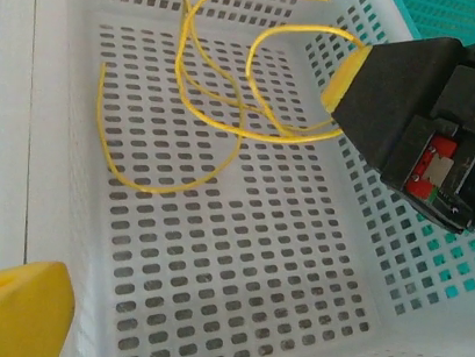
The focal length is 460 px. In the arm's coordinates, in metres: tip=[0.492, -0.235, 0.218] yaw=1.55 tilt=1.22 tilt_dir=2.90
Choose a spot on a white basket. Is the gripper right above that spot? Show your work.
White basket: at (281, 276)
Spot straight below the gripper: below the picture
Offset right in the picture ≈ 0.098 m
Offset up in the picture ≈ 0.082 m
Picture right, in the arm's axes = (cos(yaw), sin(yaw)) = (cos(1.55), sin(1.55)) = (0.021, 1.000)
Picture up, in the arm's axes = (-sin(yaw), cos(yaw)) = (-1.000, 0.021)
Move = offset right · picture right + offset up · picture up = 0.098 · (0.021, 1.000) + 0.082 · (-1.000, 0.021) = (-0.080, 0.100) m
Target = tip + move = (0.492, -0.235) + (-0.080, 0.100) = (0.412, -0.135) m
Length of the move = √((-0.080)² + 0.100²) = 0.128 m
Lined up (within 0.02 m)? 0.128 ≥ 0.02, so no
